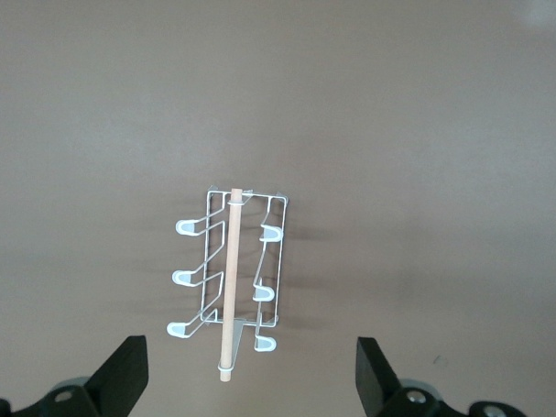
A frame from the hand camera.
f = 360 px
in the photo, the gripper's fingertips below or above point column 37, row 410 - above
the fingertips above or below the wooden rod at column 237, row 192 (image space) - below
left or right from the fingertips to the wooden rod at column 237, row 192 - left
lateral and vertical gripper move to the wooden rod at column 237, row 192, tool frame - left by 0.034 meters, then up by 0.076 meters
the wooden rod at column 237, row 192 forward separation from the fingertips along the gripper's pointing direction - 0.274 meters
